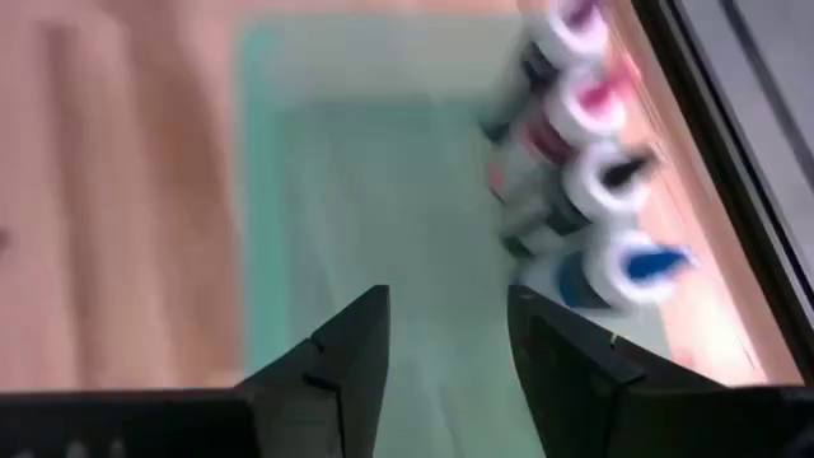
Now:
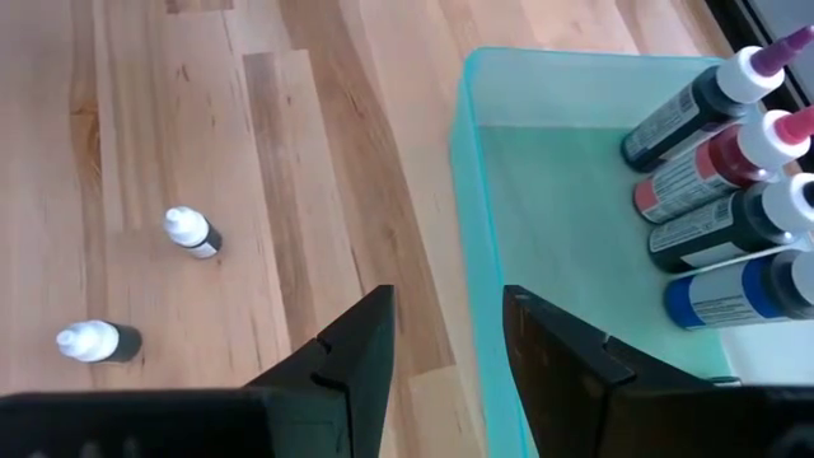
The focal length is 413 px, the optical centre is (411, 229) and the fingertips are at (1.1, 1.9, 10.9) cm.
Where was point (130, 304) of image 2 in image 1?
out of view
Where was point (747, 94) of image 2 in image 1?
[563, 59]
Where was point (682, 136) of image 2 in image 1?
[520, 106]
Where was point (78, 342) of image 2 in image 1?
out of view
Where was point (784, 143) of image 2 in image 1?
[590, 118]
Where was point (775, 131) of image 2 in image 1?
[580, 105]
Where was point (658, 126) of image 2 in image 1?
[502, 95]
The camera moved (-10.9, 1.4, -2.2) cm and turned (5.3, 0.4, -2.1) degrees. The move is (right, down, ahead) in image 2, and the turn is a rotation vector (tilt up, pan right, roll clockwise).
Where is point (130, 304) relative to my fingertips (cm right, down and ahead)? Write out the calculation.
Match in image 1: out of view, so can't triangulate
Depth ~ 22.0 cm
Right of the camera ~ -15.2 cm
Down from the camera ~ 4.1 cm
From the fingertips = (right, down, depth) - fingertips = (-15.2, 4.1, 22.0) - (1.1, 1.9, 10.9) = (-16.3, 2.2, 11.1) cm
Between the fingers? no
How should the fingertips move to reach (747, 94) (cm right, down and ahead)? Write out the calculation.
Match in image 1: (563, 59)
Lens distortion: small
Without the rotation = (563, 59) rotated by (-5.3, -0.4, 2.1) degrees = (560, 108)
Disparity in x = 560 - 747 = -187 px
Pixels from centre = 560 - 411 = 149 px
Depth = (focal length * move right - pixels from centre * move ahead) / disparity = (413 * (-10.9) - 149 * (-2.2)) / (-187) = (-4501.7 - (-327.8)) / (-187) = -4173.9 / (-187) = 22.3 cm
Right of the camera ~ 18.4 cm
Down from the camera ~ -7.4 cm
From the fingertips = (right, down, depth) - fingertips = (18.4, -7.4, 22.3) - (1.1, 1.9, 10.9) = (17.3, -9.3, 11.4) cm
Between the fingers? no
